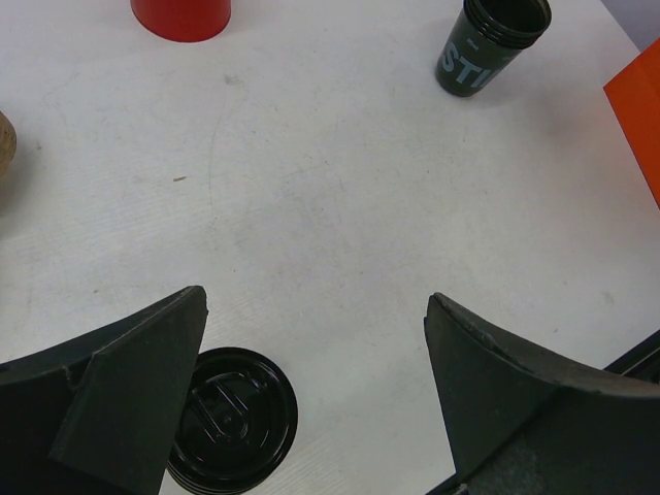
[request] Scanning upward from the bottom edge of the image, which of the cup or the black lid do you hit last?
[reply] the cup
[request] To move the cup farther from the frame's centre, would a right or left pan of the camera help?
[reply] right
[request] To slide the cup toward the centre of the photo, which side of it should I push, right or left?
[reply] left
